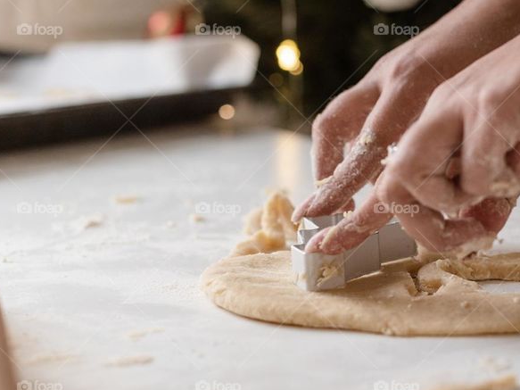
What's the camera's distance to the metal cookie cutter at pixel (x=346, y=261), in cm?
86.0
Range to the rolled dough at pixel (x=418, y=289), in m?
0.871
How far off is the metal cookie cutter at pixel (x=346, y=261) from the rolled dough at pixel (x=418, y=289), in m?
0.044
